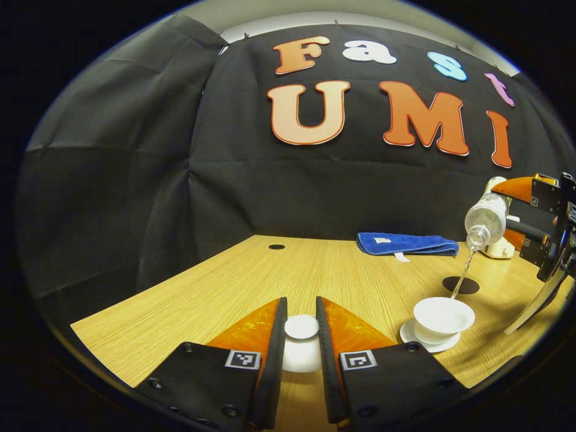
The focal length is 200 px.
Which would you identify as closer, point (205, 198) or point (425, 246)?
point (425, 246)

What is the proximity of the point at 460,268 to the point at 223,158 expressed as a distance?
893 mm

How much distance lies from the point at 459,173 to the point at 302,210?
0.641m

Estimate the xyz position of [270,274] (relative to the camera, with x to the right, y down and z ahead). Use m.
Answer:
(-0.038, 0.143, 0.397)

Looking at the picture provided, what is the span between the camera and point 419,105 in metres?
0.474

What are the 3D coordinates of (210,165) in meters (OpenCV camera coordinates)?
(-0.303, -0.223, 0.680)

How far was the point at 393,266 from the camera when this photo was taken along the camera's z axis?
436 millimetres

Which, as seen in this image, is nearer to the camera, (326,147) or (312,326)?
(312,326)

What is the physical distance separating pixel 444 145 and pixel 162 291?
930mm

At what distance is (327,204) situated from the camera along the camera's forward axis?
27.04 inches

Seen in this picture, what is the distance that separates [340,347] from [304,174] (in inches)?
25.64

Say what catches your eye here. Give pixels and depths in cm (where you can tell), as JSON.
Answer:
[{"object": "open white teacup", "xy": [443, 314], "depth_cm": 13.9}, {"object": "folded blue cloth", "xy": [407, 243], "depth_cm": 54.6}, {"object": "dark round coaster", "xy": [471, 285]}, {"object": "white teacup lid", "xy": [301, 329], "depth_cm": 9.6}, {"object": "wooden table", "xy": [251, 282], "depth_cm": 34.9}]

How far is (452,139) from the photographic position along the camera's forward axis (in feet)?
1.481

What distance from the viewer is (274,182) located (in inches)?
27.50

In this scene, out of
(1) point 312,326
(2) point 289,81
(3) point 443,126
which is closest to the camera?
(1) point 312,326

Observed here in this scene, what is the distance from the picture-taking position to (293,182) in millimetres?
689

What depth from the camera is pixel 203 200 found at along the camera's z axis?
704 mm

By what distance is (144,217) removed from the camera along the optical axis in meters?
0.478
